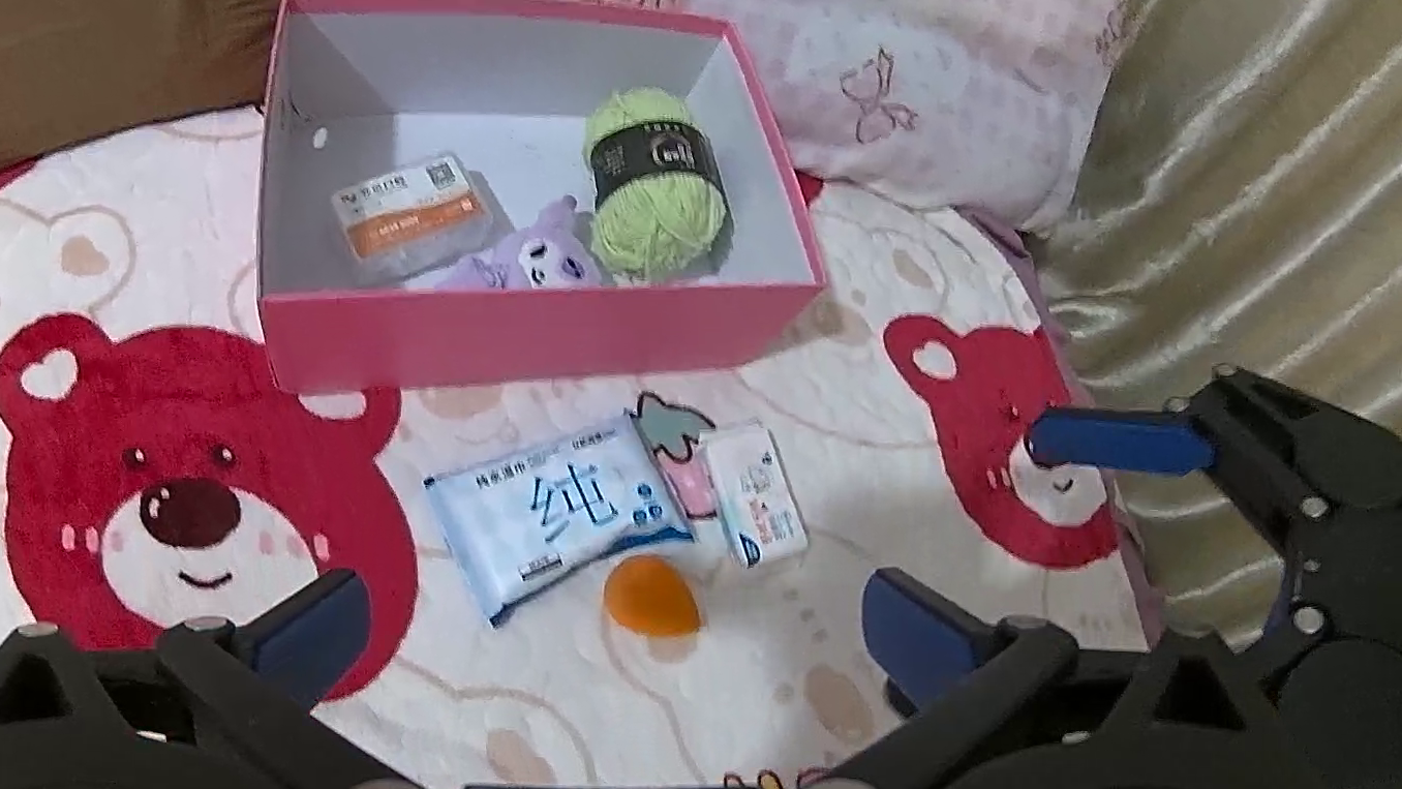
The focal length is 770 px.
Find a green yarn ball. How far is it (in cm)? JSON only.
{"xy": [652, 193], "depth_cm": 43.6}
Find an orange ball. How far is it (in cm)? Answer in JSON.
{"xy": [650, 597], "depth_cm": 38.1}
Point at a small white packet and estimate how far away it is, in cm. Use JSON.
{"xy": [754, 492], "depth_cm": 43.2}
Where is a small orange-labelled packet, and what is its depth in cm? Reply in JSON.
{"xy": [408, 214], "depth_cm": 42.2}
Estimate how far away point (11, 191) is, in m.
0.37
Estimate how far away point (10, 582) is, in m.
0.30
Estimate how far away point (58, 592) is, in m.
0.31
